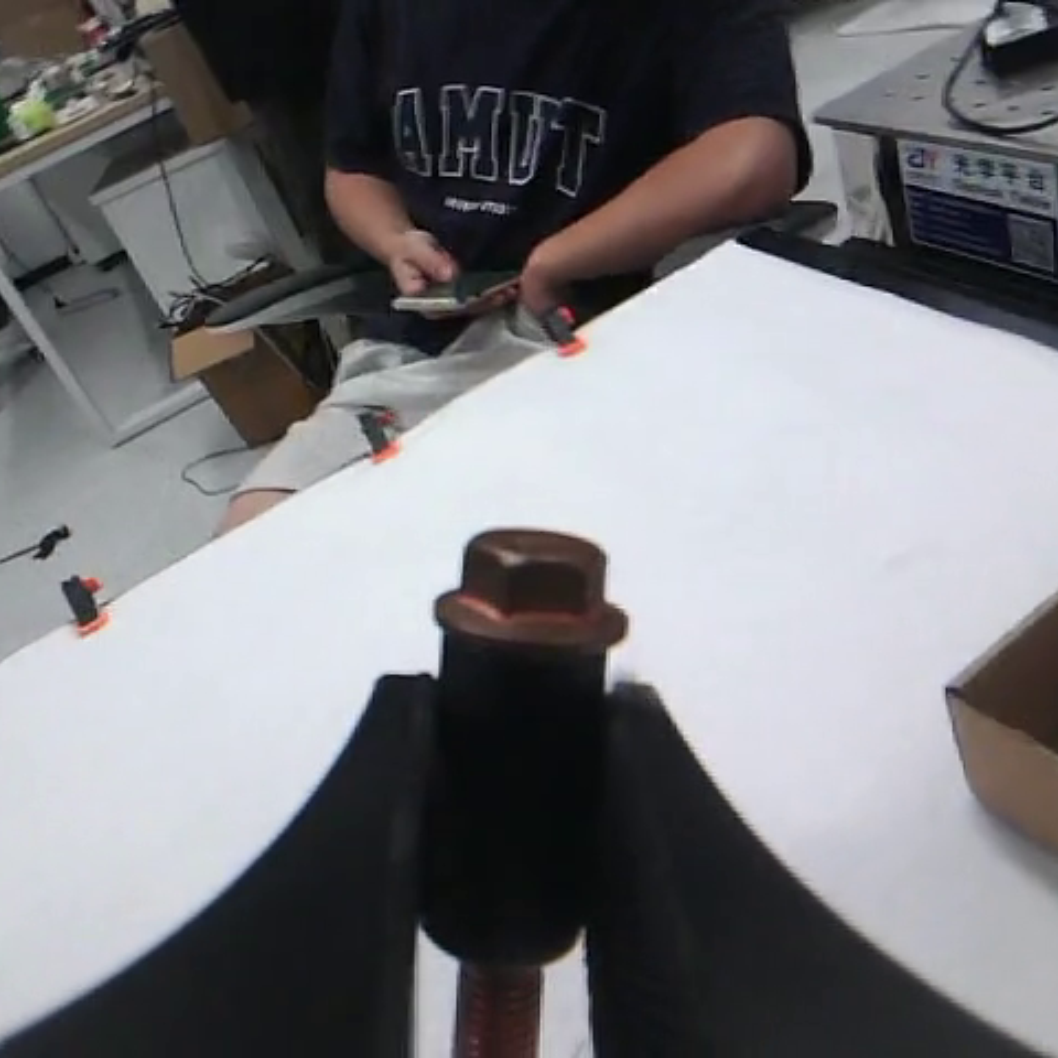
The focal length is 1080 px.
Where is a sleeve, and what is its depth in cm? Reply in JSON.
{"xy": [732, 60], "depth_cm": 88.7}
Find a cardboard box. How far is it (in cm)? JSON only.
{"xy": [263, 395], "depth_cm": 228.4}
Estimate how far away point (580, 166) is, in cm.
95.9
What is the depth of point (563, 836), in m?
0.110
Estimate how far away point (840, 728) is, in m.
0.370
